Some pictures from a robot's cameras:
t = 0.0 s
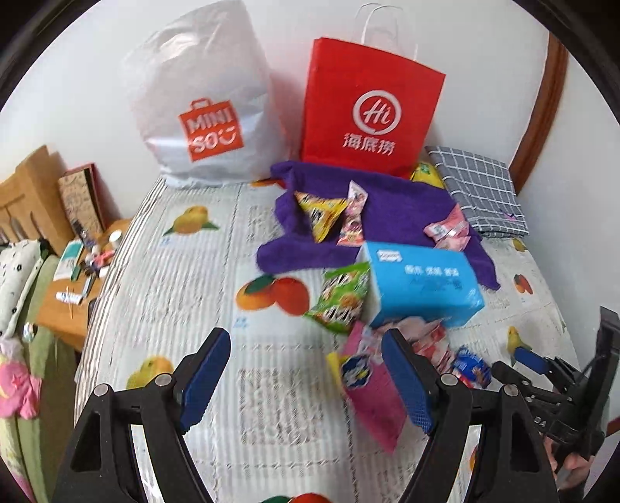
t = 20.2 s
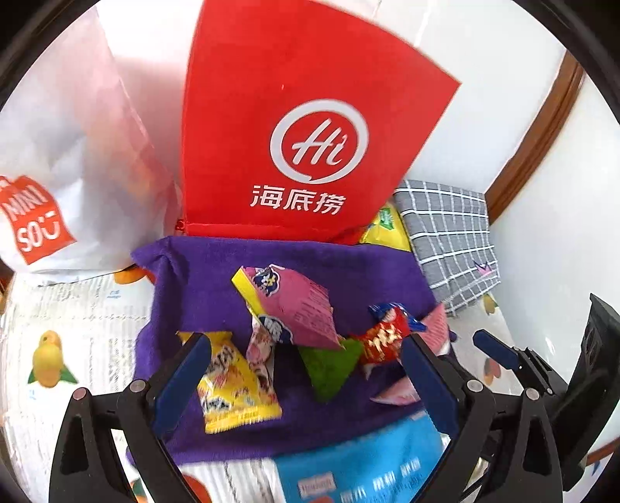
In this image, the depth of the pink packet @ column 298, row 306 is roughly 18.3 cm.
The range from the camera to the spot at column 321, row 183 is 21.4 cm.
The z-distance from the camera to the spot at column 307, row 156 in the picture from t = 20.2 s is 18.5 cm.
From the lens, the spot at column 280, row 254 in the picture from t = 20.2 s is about 26.4 cm away.
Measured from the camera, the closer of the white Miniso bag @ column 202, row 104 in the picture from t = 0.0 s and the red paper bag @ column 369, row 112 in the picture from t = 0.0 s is the white Miniso bag.
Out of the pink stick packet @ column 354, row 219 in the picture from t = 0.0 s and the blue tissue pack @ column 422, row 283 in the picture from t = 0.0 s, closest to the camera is the blue tissue pack.
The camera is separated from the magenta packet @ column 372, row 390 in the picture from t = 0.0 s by 16.4 cm.
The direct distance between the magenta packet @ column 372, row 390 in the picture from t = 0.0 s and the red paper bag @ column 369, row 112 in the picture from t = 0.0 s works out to 39.1 cm.
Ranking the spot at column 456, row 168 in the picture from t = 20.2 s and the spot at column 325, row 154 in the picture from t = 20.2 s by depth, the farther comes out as the spot at column 456, row 168 in the picture from t = 20.2 s.
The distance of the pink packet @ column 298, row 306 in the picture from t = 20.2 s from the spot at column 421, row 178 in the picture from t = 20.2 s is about 38.4 cm.
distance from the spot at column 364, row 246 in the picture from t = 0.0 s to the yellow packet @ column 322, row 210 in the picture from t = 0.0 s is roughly 7.9 cm
